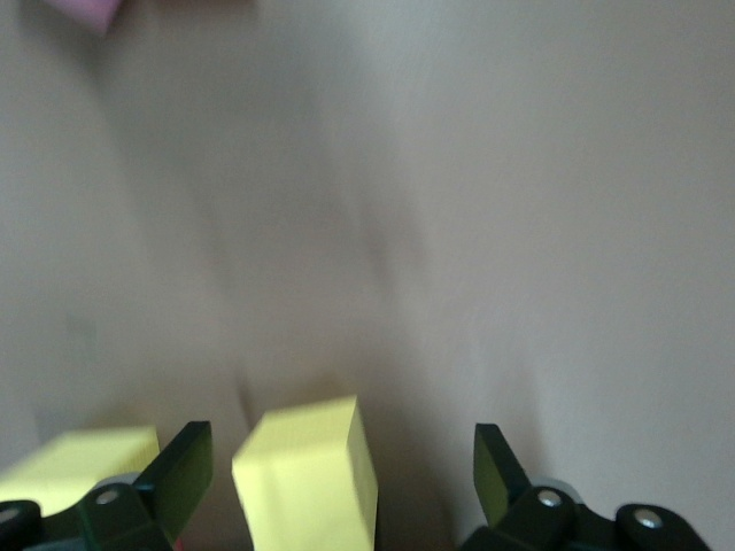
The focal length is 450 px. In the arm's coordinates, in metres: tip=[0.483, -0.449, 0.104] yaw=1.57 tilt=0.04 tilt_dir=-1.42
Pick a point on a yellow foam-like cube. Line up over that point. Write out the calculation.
Yellow foam-like cube: at (302, 470)
Going straight down, the gripper lands at: (362, 364)
Error right in the image: about -0.026 m
Error up in the image: about -0.036 m
Image right, in the arm's axes = (cos(yaw), sin(yaw)) = (cos(1.57), sin(1.57)) = (0.001, 1.000)
Image up, in the arm's axes = (-sin(yaw), cos(yaw)) = (-1.000, 0.001)
Move = error right * image right + error up * image up = -0.026 * (0.001, 1.000) + (-0.036) * (-1.000, 0.001) = (0.036, -0.026) m
New position = tip + move = (0.483, -0.449) + (0.036, -0.026) = (0.519, -0.475) m
Length of the move = sqrt(0.036^2 + (-0.026)^2) = 0.044 m
Lined up already (within 0.02 m)? 0.044 >= 0.02, so no
